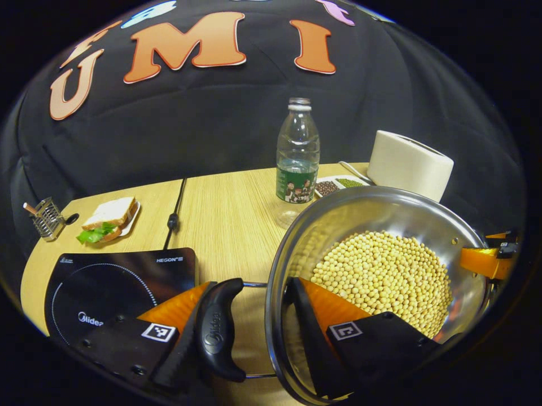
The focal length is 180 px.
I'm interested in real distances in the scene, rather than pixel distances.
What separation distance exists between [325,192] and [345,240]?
18.2 centimetres

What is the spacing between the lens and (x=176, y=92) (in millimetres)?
329

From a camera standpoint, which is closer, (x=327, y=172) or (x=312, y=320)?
(x=312, y=320)

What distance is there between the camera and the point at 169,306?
0.083 metres

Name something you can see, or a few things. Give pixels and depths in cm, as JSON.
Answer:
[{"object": "pot", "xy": [374, 208], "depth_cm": 20.8}, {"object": "induction cooktop", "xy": [114, 282], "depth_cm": 12.6}, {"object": "bottle", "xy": [297, 152], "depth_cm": 22.2}]

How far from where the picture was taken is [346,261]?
0.189m

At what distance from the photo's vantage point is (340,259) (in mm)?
192

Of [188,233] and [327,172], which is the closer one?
[188,233]

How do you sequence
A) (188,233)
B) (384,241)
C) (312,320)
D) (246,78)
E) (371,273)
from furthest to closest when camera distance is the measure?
(246,78) → (188,233) → (384,241) → (371,273) → (312,320)

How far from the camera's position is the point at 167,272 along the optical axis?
15.9 cm

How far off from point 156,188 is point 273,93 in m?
0.433

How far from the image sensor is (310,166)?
9.17 inches

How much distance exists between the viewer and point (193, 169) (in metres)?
0.493

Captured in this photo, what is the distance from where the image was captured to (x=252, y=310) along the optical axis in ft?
0.584

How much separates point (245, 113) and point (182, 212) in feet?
1.060

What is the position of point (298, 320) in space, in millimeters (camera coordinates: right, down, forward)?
(20, 82, 88)

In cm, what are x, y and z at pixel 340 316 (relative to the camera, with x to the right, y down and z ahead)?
(4.4, 7.4, 7.9)

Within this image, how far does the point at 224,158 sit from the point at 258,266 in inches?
14.81
